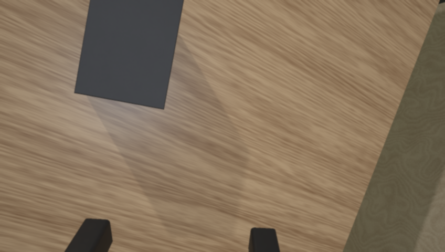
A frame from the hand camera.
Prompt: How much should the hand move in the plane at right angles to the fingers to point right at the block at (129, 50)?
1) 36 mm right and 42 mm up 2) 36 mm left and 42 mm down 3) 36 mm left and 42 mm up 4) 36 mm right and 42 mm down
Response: 3

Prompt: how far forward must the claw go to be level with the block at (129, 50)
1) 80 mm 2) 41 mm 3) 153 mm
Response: 1

